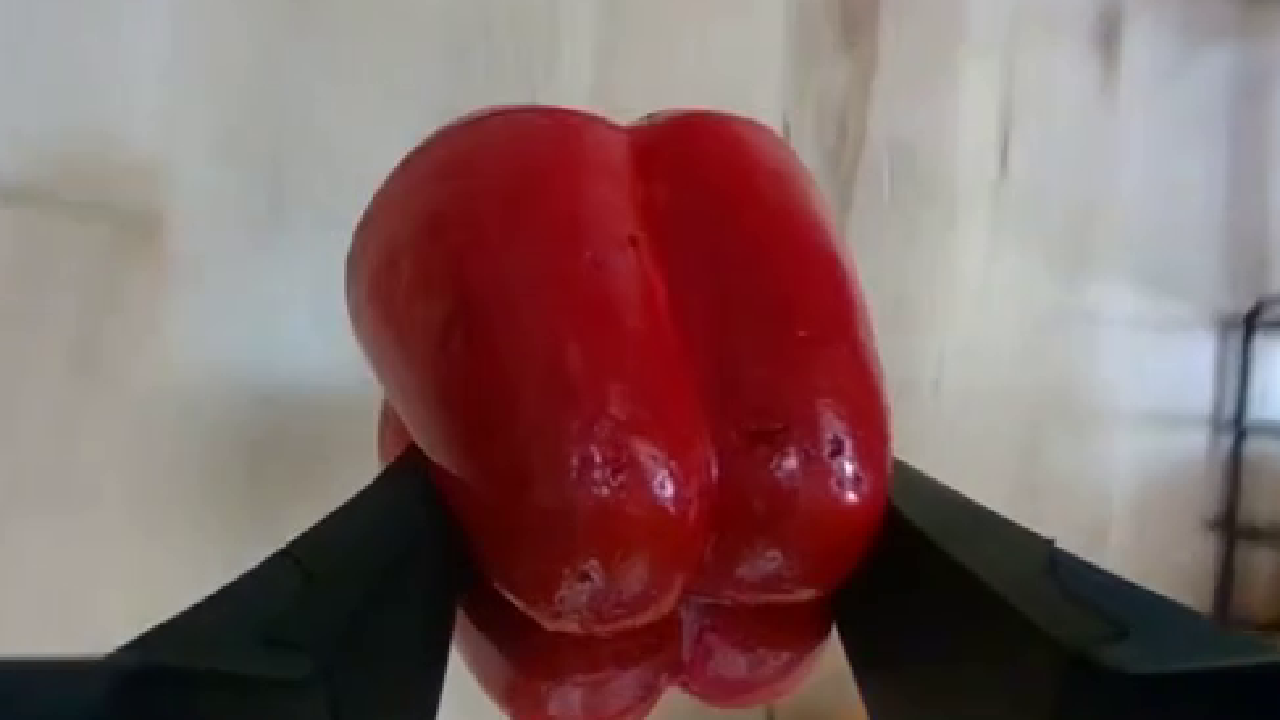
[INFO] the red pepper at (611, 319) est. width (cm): 4.9
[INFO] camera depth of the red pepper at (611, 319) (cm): 8.8
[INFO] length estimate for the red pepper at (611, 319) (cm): 7.5
